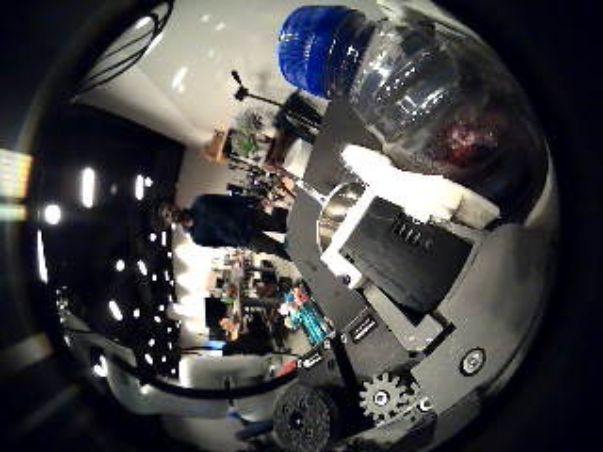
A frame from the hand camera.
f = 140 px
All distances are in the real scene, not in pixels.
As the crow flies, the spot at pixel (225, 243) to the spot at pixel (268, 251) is 431 millimeters.
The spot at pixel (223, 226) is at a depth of 1198 millimeters.
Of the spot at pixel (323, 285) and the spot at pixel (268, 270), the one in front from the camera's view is the spot at pixel (323, 285).
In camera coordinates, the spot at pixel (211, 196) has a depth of 1192 millimeters.
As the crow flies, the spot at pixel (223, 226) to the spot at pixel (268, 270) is 1856 millimeters.
